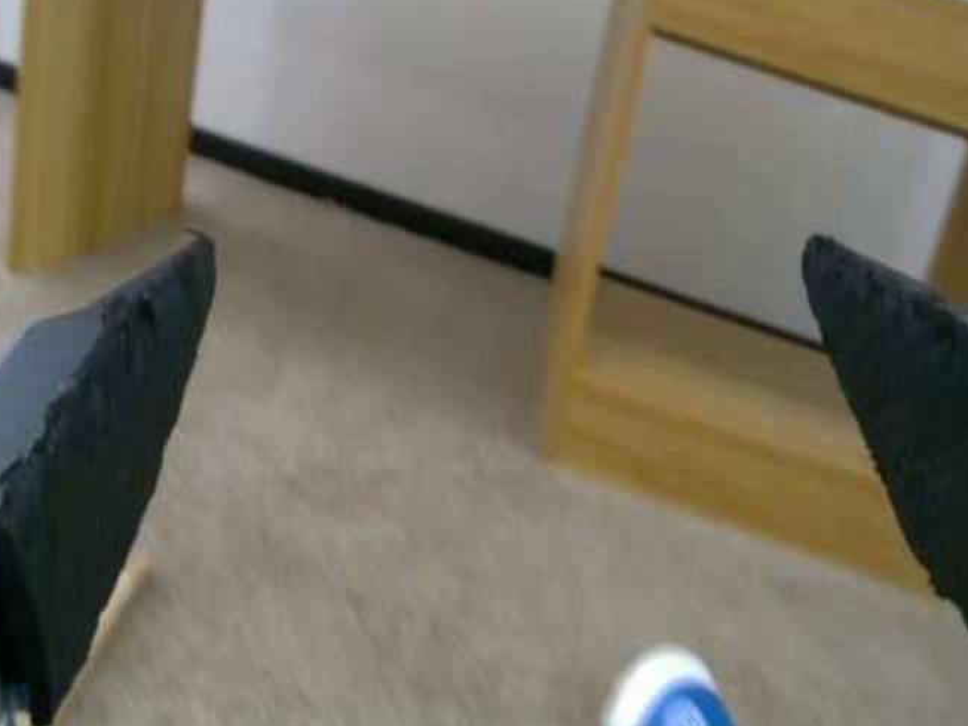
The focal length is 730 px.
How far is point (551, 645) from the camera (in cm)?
62.2
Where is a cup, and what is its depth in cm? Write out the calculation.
Position in the image: (670, 697)
Opposite edges: (610, 691), (719, 691)
Size in the image = 719 - 610 = 109 px
Real size ≈ 7.7 cm
Depth = focal length * real size / size in the image = 730 * 7.7 / 109 = 51.6 cm
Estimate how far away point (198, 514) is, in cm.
62.9
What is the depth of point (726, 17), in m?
0.759
